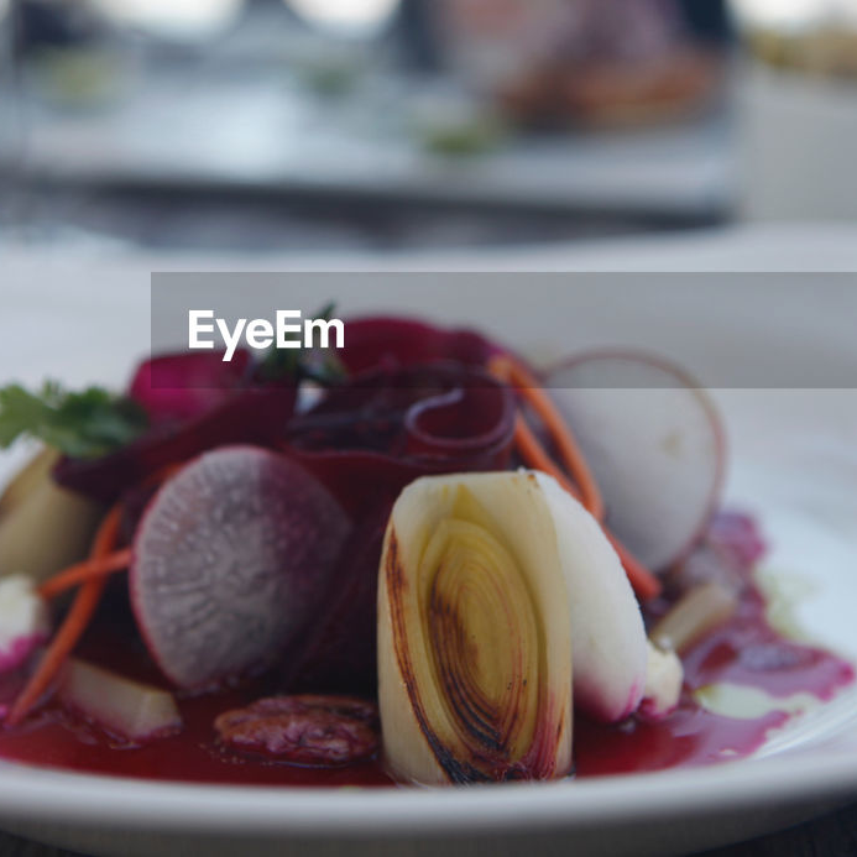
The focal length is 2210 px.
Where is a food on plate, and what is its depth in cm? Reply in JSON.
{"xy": [364, 570], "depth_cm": 30.8}
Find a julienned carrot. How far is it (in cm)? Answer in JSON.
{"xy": [570, 460], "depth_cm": 33.4}
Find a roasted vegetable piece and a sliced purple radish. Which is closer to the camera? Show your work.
Roasted vegetable piece: at (473, 635), depth: about 27.6 cm
Sliced purple radish: at (231, 564), depth: about 31.9 cm
Depths: 27.6 < 31.9
Answer: roasted vegetable piece
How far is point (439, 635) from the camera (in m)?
0.276
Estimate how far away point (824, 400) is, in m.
0.387
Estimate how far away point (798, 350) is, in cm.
39.6
